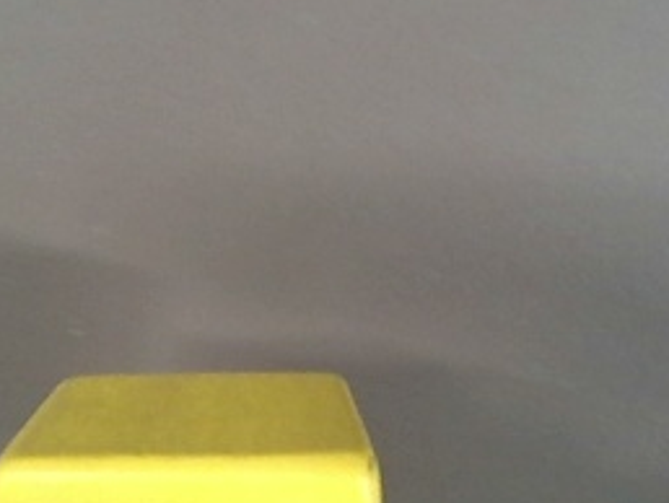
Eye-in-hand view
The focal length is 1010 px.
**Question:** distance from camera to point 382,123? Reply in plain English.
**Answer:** Looking through the camera, point 382,123 is about 23.1 centimeters away.

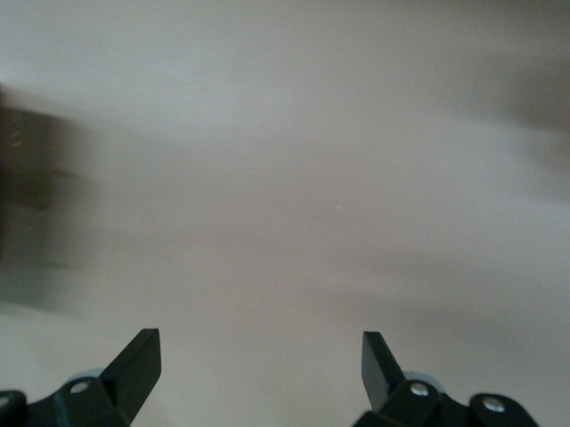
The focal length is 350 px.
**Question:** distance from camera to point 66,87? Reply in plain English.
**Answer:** Looking through the camera, point 66,87 is about 57.3 centimeters away.

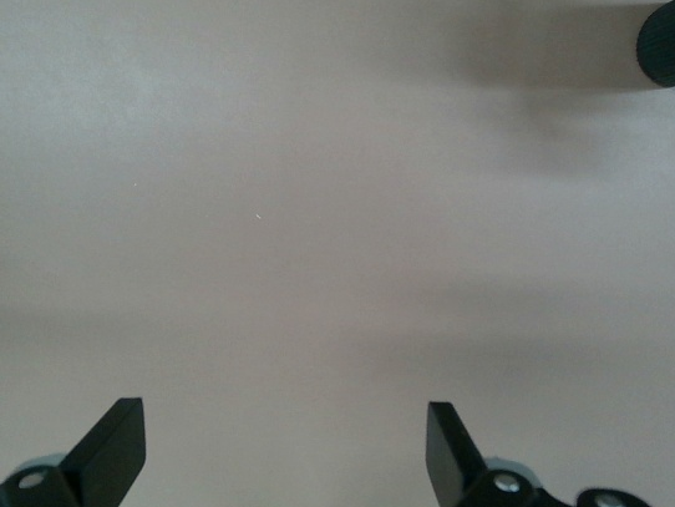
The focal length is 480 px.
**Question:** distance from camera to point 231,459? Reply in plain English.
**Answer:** Looking through the camera, point 231,459 is about 63.0 centimeters away.

